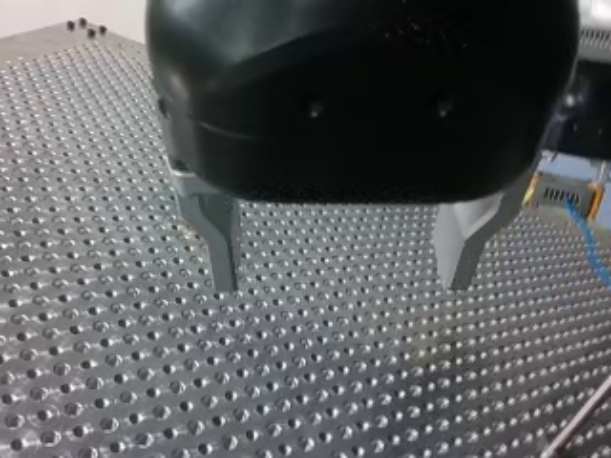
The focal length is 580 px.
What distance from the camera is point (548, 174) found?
1.584 feet

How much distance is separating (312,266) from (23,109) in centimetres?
31.1

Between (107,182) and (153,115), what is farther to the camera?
(153,115)

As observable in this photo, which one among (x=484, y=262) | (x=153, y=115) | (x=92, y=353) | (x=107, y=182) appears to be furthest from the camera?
(x=153, y=115)

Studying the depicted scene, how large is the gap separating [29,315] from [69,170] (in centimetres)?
17.7

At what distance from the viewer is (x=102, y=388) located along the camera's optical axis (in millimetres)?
312

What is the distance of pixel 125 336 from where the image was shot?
34.9 centimetres

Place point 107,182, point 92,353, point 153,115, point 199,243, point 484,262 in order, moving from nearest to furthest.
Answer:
point 92,353 < point 199,243 < point 107,182 < point 484,262 < point 153,115

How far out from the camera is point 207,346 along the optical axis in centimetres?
36.8

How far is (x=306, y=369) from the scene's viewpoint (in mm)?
375

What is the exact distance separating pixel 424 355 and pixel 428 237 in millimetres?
187

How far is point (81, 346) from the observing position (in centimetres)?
33.5

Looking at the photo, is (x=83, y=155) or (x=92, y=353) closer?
(x=92, y=353)

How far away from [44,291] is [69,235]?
0.062 meters

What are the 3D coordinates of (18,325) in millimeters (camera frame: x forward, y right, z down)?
(330, -165, 55)

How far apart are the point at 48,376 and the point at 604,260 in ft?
2.013

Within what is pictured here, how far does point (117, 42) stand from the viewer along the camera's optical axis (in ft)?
2.552

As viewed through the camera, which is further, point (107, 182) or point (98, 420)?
point (107, 182)

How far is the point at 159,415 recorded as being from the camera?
314 millimetres

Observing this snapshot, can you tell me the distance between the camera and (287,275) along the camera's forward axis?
0.460 metres

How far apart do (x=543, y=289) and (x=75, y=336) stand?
438 mm

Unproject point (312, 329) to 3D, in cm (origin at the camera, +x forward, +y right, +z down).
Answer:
(41.5, 0.5, 7.2)

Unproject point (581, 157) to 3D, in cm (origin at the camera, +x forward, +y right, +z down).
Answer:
(46.6, 21.8, -5.7)
